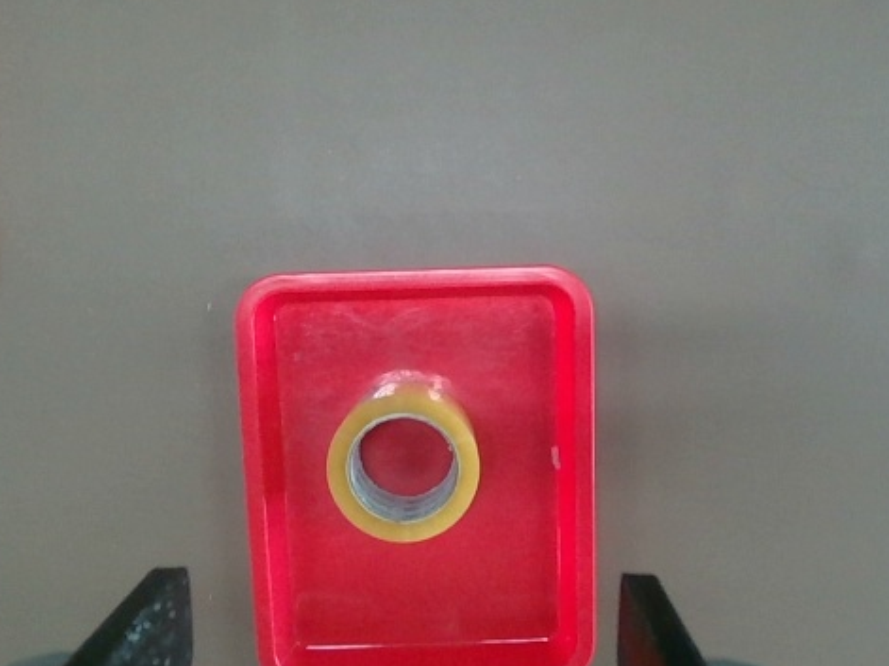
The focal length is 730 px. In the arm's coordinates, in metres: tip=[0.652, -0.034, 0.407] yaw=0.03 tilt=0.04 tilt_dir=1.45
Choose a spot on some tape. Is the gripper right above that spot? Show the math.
Tape: pixel (389, 516)
Where the gripper would land: (438, 359)
Error right in the image ≈ -0.038 m
Error up in the image ≈ -0.113 m
Image right, in the arm's axes = (cos(yaw), sin(yaw)) = (cos(0.03), sin(0.03)) = (1.000, 0.030)
Image up, in the arm's axes = (-sin(yaw), cos(yaw)) = (-0.030, 1.000)
Move = error right * image right + error up * image up = -0.038 * (1.000, 0.030) + (-0.113) * (-0.030, 1.000) = (-0.035, -0.114) m
Goal = tip + move = (0.652, -0.034) + (-0.035, -0.114) = (0.617, -0.148) m
Length of the move = sqrt((-0.035)^2 + (-0.114)^2) = 0.119 m
Lined up (within 0.02 m)? 0.119 >= 0.02, so no
